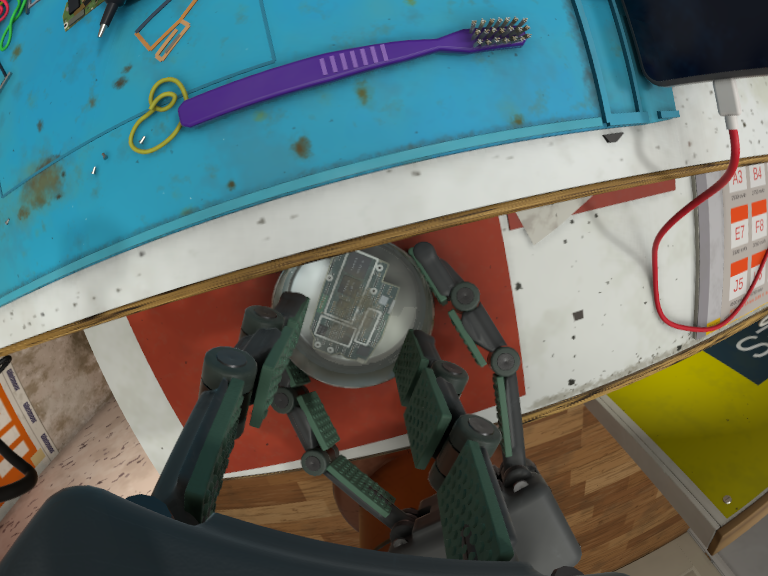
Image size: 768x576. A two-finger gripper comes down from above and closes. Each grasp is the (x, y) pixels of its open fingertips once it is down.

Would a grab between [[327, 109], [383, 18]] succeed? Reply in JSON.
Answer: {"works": false, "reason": "slips"}

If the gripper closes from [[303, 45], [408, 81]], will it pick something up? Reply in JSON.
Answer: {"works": false, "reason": "slips"}

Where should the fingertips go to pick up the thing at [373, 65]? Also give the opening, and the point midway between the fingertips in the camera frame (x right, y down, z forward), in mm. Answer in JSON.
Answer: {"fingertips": [[342, 26], [363, 104]], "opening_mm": 35, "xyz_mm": [-12, -89, 138]}

